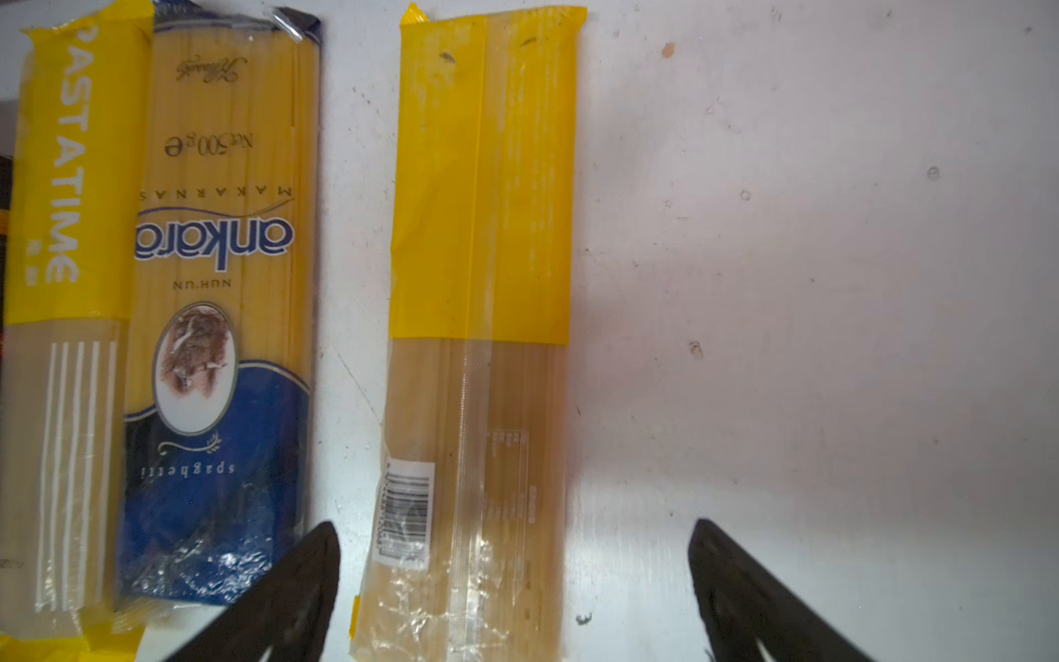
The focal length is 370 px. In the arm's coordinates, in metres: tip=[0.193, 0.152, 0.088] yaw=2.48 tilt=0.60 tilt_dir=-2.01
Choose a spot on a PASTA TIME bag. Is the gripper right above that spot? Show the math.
PASTA TIME bag: at (69, 229)
Where the gripper would land: (525, 477)
Offset right in the picture ≈ -0.212 m
Offset up in the picture ≈ 0.105 m
Picture right, in the arm's axes = (cos(yaw), sin(yaw)) = (cos(2.48), sin(2.48)) = (-0.789, 0.614)
Picture up, in the arm's axes = (-sin(yaw), cos(yaw)) = (-0.614, -0.789)
Move = offset right × picture right + offset up × picture up = -0.212 × (-0.789, 0.614) + 0.105 × (-0.614, -0.789) = (0.103, -0.213) m
New position = tip + move = (0.193, 0.152) + (0.103, -0.213) = (0.296, -0.061) m
Distance to move = √(0.103² + (-0.213)²) = 0.237 m
Lined up (within 0.02 m)? 0.237 ≥ 0.02, so no
